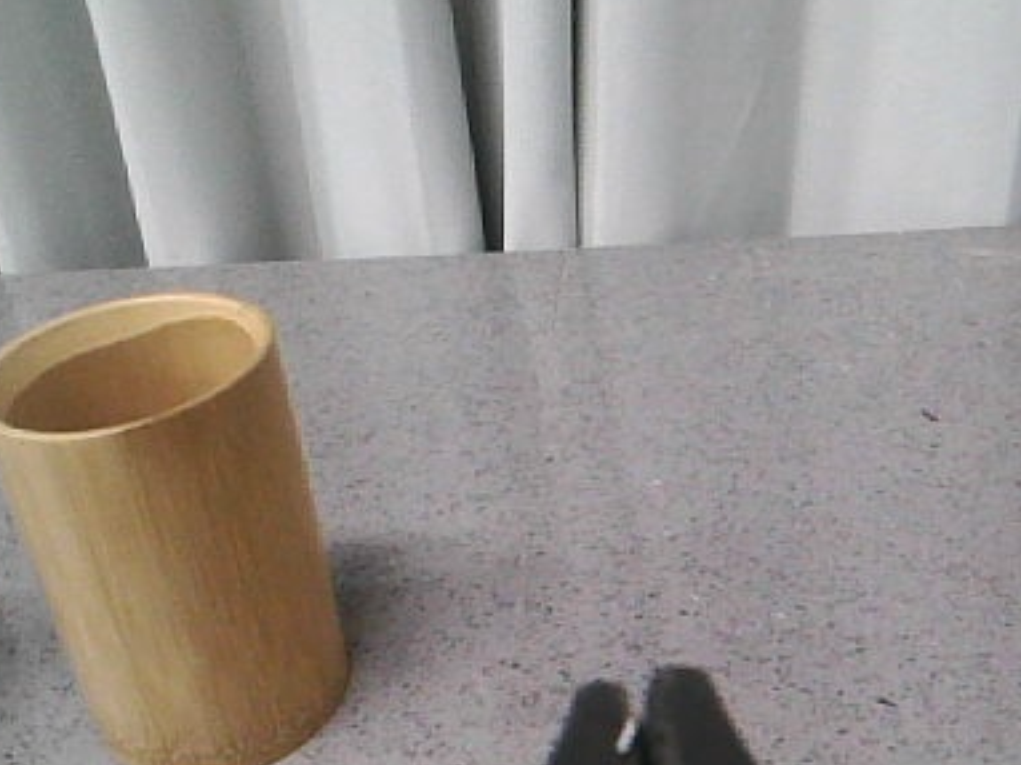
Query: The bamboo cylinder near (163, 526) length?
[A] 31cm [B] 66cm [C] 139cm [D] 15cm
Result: [D] 15cm
